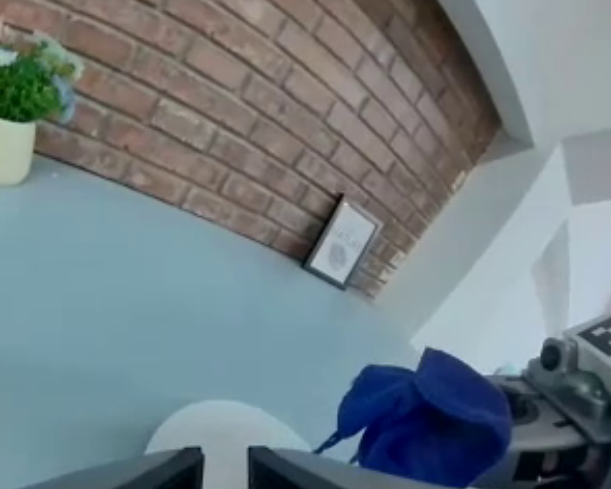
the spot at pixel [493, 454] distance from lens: 11.9 centimeters
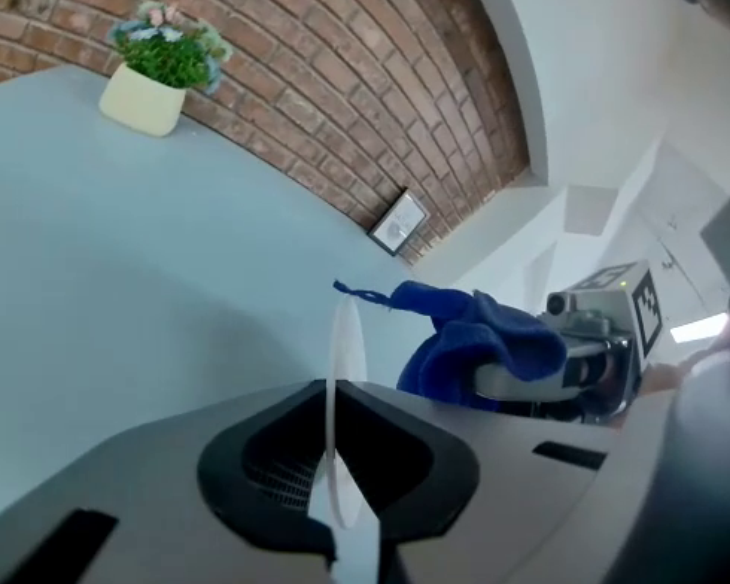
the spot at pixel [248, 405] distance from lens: 7.9 centimeters
